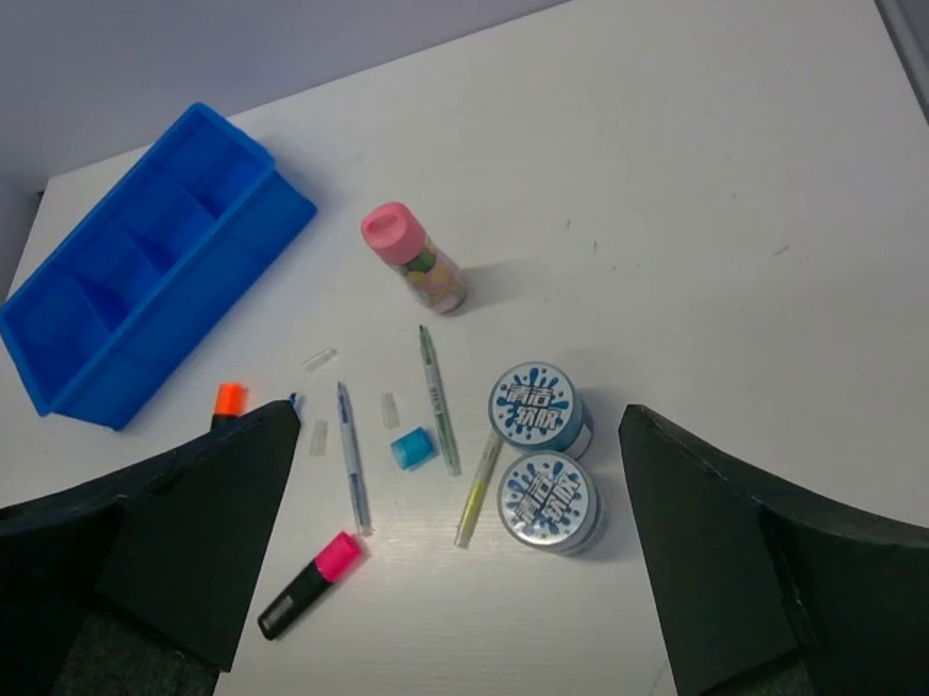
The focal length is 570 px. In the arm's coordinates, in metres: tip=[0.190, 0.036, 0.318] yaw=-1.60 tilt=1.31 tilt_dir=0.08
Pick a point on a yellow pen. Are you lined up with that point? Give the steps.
Yellow pen: at (479, 485)
Going straight down, the gripper lands at: (625, 531)
Error right in the picture ≈ -0.110 m
Error up in the picture ≈ 0.038 m
Picture right, in the arm's axes = (cos(yaw), sin(yaw)) = (cos(-1.60), sin(-1.60)) = (-0.029, -1.000)
Picture up, in the arm's axes = (-sin(yaw), cos(yaw)) = (1.000, -0.029)
Move = error right * picture right + error up * picture up = -0.110 * (-0.029, -1.000) + 0.038 * (1.000, -0.029) = (0.041, 0.109) m
Goal = tip + move = (0.190, 0.036) + (0.041, 0.109) = (0.231, 0.145) m
Distance to move = sqrt(0.041^2 + 0.109^2) = 0.116 m
Lined up (within 0.02 m)? 0.116 >= 0.02, so no
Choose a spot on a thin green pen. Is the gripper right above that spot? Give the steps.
Thin green pen: at (437, 398)
Going straight down, the gripper lands at: (625, 531)
Error right in the picture ≈ -0.147 m
Error up in the picture ≈ 0.114 m
Picture right, in the arm's axes = (cos(yaw), sin(yaw)) = (cos(-1.60), sin(-1.60)) = (-0.029, -1.000)
Picture up, in the arm's axes = (-sin(yaw), cos(yaw)) = (1.000, -0.029)
Move = error right * picture right + error up * picture up = -0.147 * (-0.029, -1.000) + 0.114 * (1.000, -0.029) = (0.118, 0.144) m
Goal = tip + move = (0.190, 0.036) + (0.118, 0.144) = (0.308, 0.180) m
Distance to move = sqrt(0.118^2 + 0.144^2) = 0.186 m
Lined up (within 0.02 m)? 0.186 >= 0.02, so no
